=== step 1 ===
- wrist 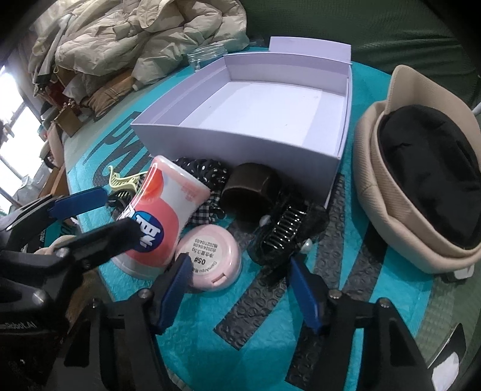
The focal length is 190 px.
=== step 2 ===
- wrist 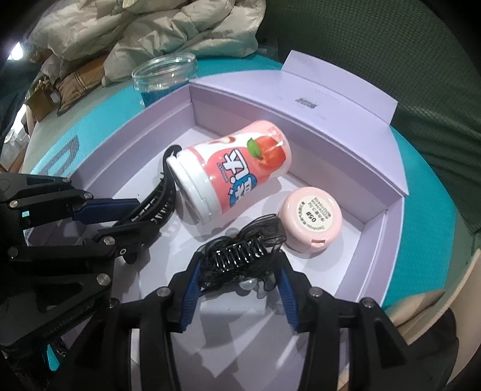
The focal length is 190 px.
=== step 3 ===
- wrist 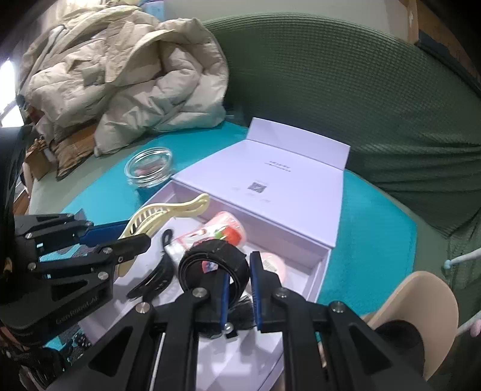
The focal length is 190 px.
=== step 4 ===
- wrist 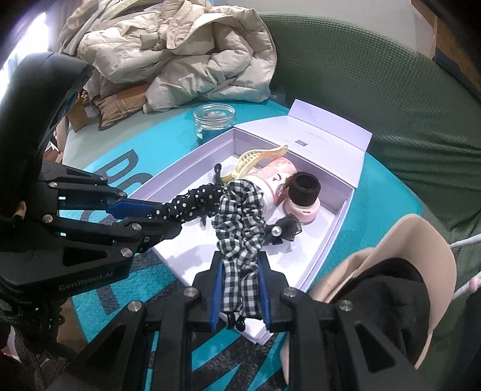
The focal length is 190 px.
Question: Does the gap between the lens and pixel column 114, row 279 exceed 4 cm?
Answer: Yes

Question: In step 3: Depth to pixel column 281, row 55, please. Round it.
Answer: 29 cm

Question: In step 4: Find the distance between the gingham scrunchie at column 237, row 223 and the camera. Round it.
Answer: 11 cm

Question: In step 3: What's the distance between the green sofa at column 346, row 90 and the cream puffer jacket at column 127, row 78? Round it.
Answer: 52 cm

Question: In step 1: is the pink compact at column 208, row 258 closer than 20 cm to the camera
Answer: Yes

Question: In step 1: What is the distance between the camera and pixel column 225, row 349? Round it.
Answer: 10 cm

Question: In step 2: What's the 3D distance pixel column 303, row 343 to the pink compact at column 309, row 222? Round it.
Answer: 9 cm

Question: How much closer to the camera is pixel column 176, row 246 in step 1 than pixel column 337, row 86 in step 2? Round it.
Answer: 12 cm

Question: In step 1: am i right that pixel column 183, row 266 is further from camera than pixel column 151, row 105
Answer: No

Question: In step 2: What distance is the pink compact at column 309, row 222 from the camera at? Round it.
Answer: 12 cm

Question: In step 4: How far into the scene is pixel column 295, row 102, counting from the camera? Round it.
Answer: 42 cm

